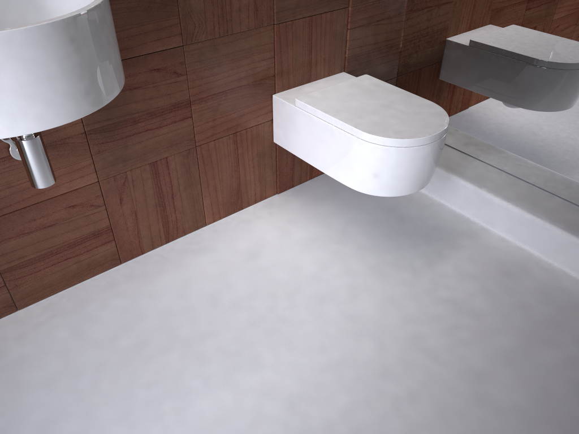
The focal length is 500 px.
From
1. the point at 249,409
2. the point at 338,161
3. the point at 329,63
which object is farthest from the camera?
the point at 329,63

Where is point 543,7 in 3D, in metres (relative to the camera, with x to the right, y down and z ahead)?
(0.76, -0.62, 1.49)

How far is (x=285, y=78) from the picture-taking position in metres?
1.67

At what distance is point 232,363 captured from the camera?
1.31 meters

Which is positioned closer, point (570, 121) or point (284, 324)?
point (284, 324)

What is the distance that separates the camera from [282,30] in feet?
5.14

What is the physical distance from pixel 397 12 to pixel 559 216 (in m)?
0.92

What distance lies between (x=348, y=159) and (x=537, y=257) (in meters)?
0.72

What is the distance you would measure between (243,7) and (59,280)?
0.97 meters

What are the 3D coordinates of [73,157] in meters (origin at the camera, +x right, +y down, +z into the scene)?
(-0.58, -0.16, 1.34)

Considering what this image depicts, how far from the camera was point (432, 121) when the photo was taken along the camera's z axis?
1.46m

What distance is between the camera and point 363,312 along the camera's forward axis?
1450 mm

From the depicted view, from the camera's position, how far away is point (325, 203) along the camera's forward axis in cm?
188

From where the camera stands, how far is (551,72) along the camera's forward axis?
1.55 metres

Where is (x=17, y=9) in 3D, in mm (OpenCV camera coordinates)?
(-556, -423, 1024)

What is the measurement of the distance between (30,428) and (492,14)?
1764mm

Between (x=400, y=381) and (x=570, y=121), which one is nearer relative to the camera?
(x=400, y=381)

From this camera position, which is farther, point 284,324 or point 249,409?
point 284,324

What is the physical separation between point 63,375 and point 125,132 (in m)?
0.66

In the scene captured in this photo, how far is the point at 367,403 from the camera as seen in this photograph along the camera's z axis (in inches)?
47.9

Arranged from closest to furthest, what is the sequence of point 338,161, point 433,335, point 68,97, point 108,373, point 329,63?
1. point 68,97
2. point 108,373
3. point 433,335
4. point 338,161
5. point 329,63

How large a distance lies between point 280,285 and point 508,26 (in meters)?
1.09

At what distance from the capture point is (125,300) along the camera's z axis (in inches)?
58.5
